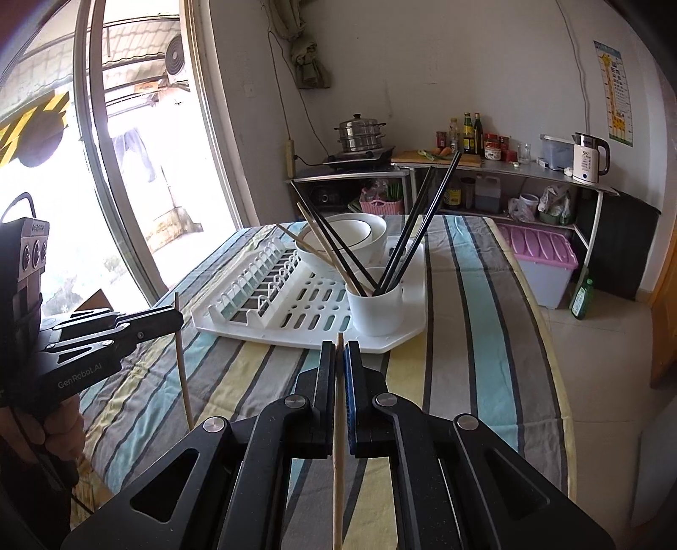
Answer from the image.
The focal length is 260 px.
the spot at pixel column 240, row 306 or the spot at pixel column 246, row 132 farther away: the spot at pixel column 246, row 132
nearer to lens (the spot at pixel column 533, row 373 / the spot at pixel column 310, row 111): the spot at pixel column 533, row 373
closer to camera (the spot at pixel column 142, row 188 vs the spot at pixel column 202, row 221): the spot at pixel column 142, row 188
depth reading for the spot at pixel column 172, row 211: 3.2 m
